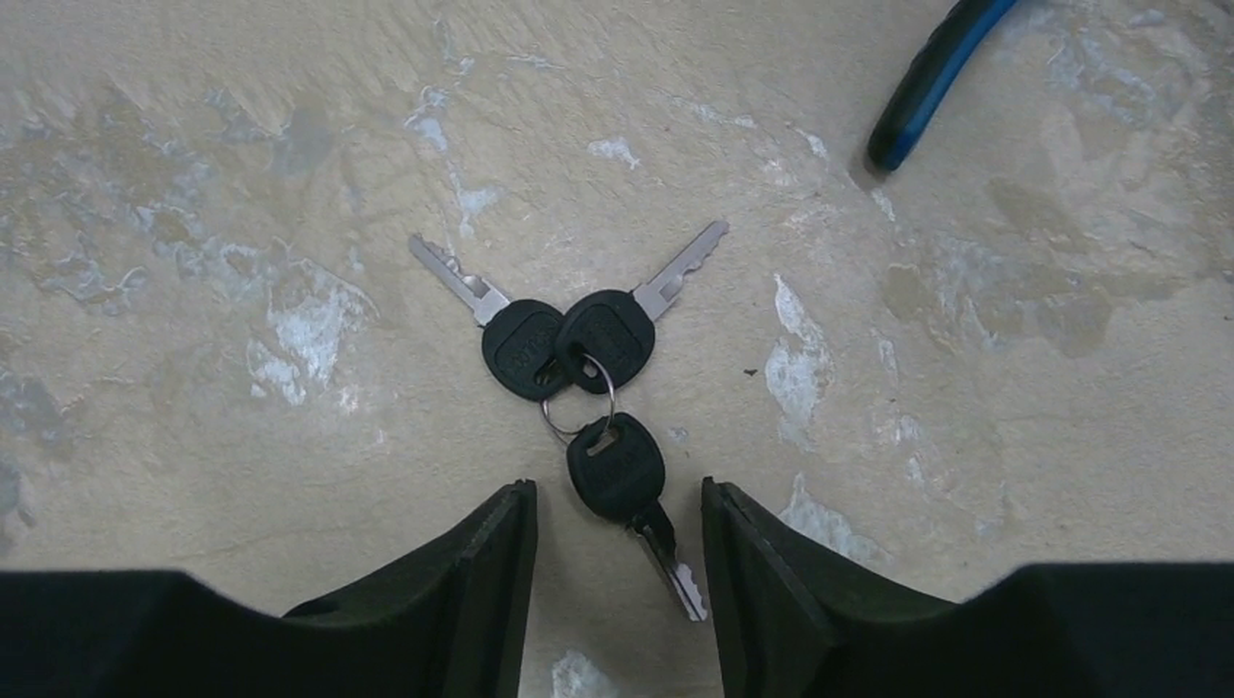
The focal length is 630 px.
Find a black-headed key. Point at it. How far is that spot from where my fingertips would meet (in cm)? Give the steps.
Where the fingertips would meet: pixel (620, 469), depth ≈ 14.8 cm
Black-headed key: pixel (614, 458), depth ≈ 15.2 cm
Ahead = object depth − fingertip depth = 15.2 − 14.8 = 0.4 cm
Right of the fingertips ≈ -0.1 cm
Down from the fingertips ≈ -0.2 cm
Distance = √(ahead² + right² + down²) = √(0.4² + (-0.1)² + (-0.2)²) = 0.5 cm
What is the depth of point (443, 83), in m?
0.164
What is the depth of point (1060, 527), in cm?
15.5
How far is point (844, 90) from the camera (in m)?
0.162
